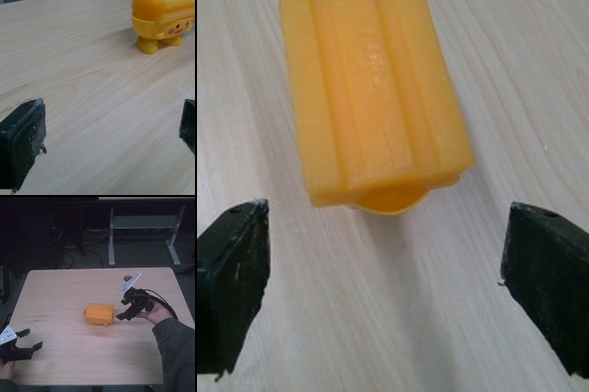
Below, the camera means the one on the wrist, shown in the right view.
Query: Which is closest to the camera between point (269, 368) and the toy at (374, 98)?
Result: the toy at (374, 98)
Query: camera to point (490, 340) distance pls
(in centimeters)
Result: about 21.1 centimeters
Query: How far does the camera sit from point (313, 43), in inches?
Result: about 6.1 inches
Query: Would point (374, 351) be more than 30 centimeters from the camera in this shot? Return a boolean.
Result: false
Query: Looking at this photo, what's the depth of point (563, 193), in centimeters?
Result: about 24.6 centimeters
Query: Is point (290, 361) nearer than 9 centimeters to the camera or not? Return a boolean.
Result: false
